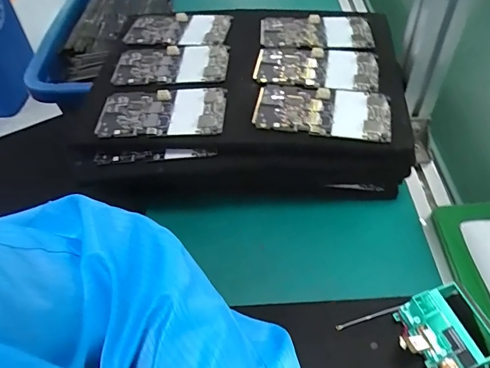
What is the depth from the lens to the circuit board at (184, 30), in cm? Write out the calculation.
Opposite edges: (128, 29), (229, 28)
Real size across the line of sight ≈ 12.6 cm
Apparent size = √((229 - 128)² + (29 - 28)²) = 101 px
Focal length ≈ 410 px
Depth = focal length × real size / apparent size = 410 × 12.6 / 101 = 51.1 cm
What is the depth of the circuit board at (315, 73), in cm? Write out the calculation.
Opposite edges: (255, 63), (379, 72)
Real size across the line of sight ≈ 13.4 cm
Apparent size = √((379 - 255)² + (72 - 63)²) = 124 px
Depth = focal length × real size / apparent size = 410 × 13.4 / 124 = 44.3 cm
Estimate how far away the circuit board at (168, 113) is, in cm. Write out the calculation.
Opposite edges: (99, 115), (225, 111)
Real size across the line of sight ≈ 12.9 cm
Apparent size = √((225 - 99)² + (115 - 111)²) = 126 px
Depth = focal length × real size / apparent size = 410 × 12.9 / 126 = 42.0 cm
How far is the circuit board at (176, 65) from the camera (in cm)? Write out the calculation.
Opposite edges: (115, 67), (228, 63)
Real size across the line of sight ≈ 12.8 cm
Apparent size = √((228 - 115)² + (67 - 63)²) = 113 px
Depth = focal length × real size / apparent size = 410 × 12.8 / 113 = 46.4 cm
